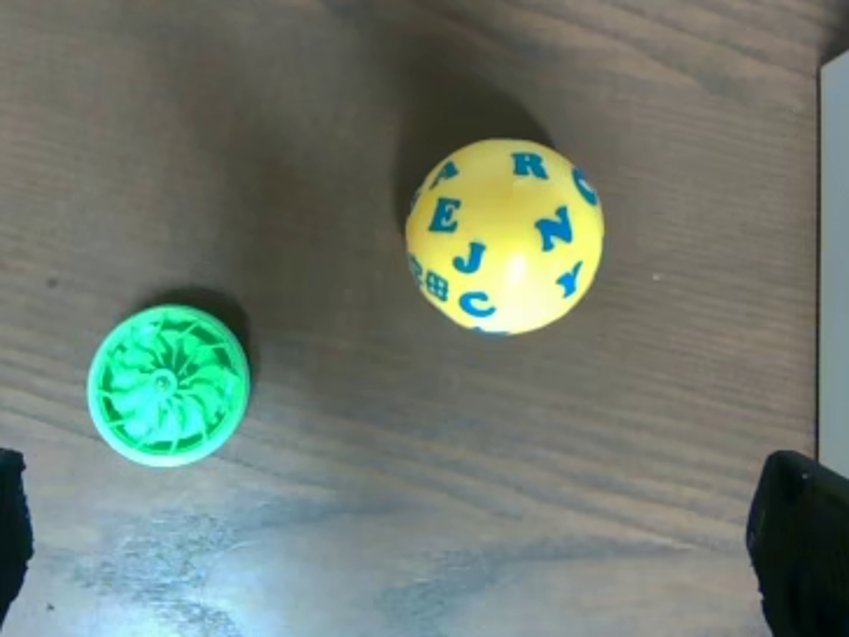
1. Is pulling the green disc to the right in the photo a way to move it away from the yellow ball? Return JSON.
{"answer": "no"}
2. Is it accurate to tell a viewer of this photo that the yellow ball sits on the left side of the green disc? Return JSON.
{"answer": "no"}
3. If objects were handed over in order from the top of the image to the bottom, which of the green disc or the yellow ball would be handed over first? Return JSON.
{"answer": "the yellow ball"}
